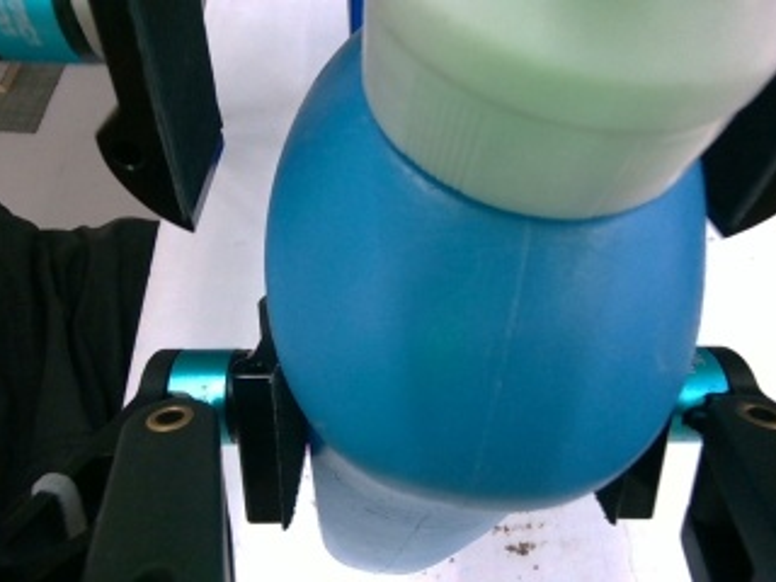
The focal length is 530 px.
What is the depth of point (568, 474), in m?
0.052
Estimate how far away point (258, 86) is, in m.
0.452
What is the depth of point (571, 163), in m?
0.037
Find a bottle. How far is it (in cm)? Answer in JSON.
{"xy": [483, 236], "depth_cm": 4.4}
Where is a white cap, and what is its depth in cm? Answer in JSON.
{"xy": [556, 103], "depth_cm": 3.3}
